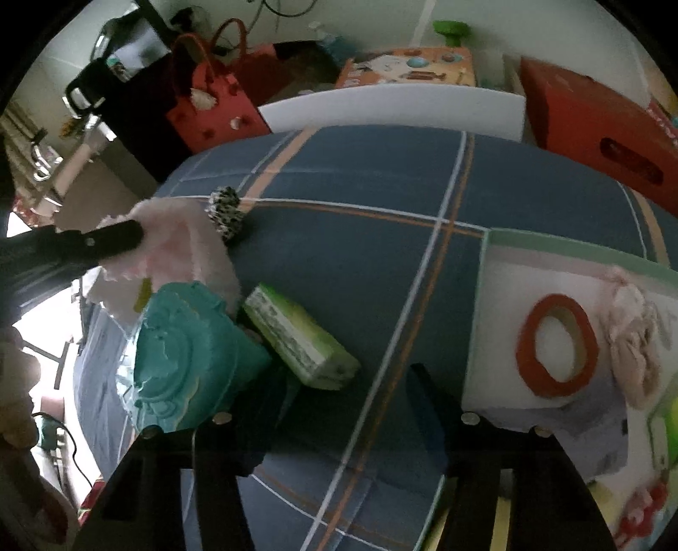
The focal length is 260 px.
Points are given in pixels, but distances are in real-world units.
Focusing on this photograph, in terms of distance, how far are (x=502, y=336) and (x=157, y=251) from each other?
22.5cm

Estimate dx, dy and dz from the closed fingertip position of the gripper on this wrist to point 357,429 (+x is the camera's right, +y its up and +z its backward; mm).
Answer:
(7, -39, -8)

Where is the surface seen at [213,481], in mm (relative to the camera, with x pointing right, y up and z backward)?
(-31, -44, -45)

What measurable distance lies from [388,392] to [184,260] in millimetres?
154

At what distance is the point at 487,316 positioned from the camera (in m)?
0.138

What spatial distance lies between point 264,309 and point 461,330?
0.114 m

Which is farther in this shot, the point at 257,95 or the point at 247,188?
the point at 257,95

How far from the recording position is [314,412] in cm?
14.9

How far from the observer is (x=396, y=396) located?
0.139 m

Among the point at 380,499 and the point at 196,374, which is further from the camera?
the point at 380,499

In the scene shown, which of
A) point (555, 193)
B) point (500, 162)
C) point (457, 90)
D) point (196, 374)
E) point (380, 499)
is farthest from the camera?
point (457, 90)

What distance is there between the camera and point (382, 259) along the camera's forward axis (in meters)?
0.181

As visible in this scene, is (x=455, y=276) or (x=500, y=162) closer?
(x=455, y=276)

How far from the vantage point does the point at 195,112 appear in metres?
0.395

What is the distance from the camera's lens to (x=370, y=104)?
0.915 feet

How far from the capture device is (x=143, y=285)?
19.3 centimetres

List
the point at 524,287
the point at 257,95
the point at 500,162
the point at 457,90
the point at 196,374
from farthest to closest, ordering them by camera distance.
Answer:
the point at 257,95, the point at 457,90, the point at 500,162, the point at 524,287, the point at 196,374

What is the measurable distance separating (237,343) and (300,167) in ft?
0.771

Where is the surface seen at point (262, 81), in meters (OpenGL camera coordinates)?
(-0.147, 0.398, -0.335)

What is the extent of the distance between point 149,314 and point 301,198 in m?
0.177

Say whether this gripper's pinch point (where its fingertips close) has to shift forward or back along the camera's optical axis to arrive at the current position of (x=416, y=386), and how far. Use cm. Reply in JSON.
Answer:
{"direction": "back", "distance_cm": 2.7}

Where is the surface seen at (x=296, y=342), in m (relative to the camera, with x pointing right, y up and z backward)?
(-0.022, -0.021, -0.122)

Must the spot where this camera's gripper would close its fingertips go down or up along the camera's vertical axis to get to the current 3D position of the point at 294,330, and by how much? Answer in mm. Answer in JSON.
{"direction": "up", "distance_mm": 21}

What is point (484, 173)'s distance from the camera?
189 millimetres

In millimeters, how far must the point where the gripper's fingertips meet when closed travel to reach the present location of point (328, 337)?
20

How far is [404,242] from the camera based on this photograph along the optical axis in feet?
0.595

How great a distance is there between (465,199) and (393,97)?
0.200 meters
